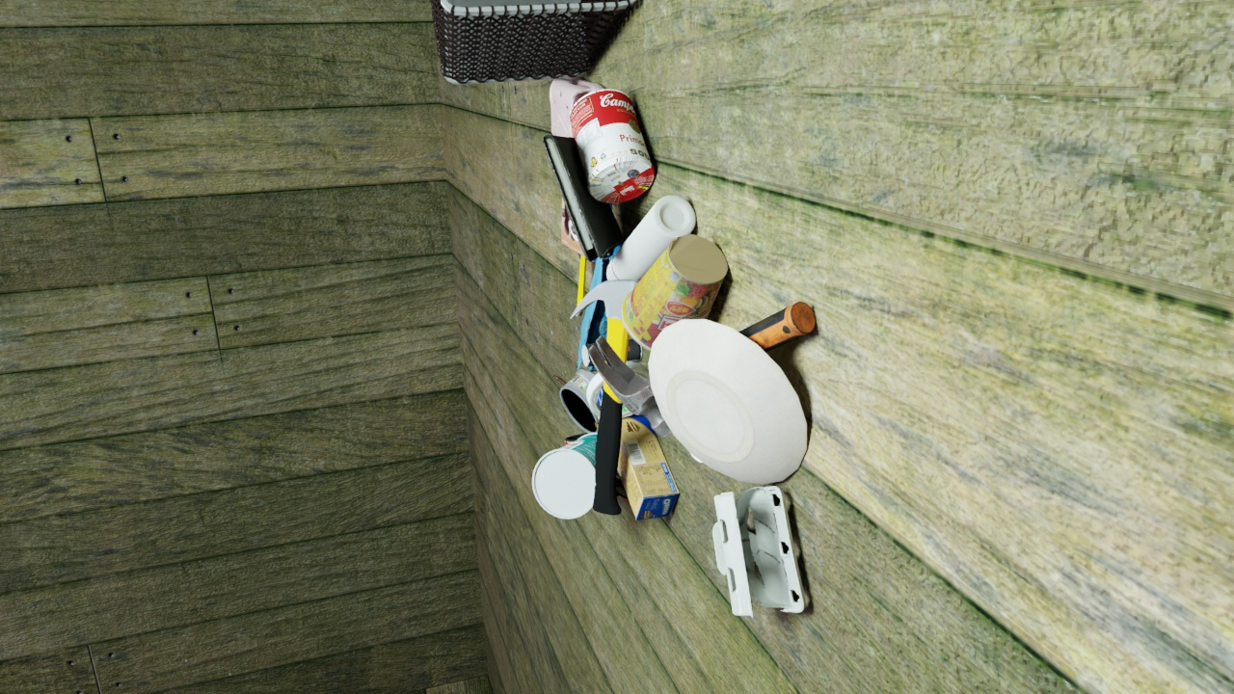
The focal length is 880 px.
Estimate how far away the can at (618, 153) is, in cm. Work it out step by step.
Edge pixels: (593, 91), (627, 201)
Actual size: about 14.8 cm
Apparent size = sqrt((627 - 593)^2 + (201 - 91)^2) = 115 px
Depth = focal length * actual size / apparent size = 880 * 14.8 / 115 = 113.3 cm
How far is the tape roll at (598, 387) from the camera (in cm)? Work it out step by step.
Edge pixels: (635, 362), (593, 416)
Actual size: about 9.3 cm
Apparent size = sqrt((635 - 593)^2 + (416 - 362)^2) = 68 px
Depth = focal length * actual size / apparent size = 880 * 9.3 / 68 = 120.4 cm
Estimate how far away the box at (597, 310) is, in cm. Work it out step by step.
Edge pixels: (600, 257), (582, 370)
Actual size: about 17.4 cm
Apparent size = sqrt((600 - 582)^2 + (370 - 257)^2) = 114 px
Depth = focal length * actual size / apparent size = 880 * 17.4 / 114 = 134.3 cm
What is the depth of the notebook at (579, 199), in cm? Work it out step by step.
Edge pixels: (552, 135), (608, 257)
Actual size: about 17.5 cm
Apparent size = sqrt((608 - 552)^2 + (257 - 135)^2) = 134 px
Depth = focal length * actual size / apparent size = 880 * 17.5 / 134 = 114.9 cm
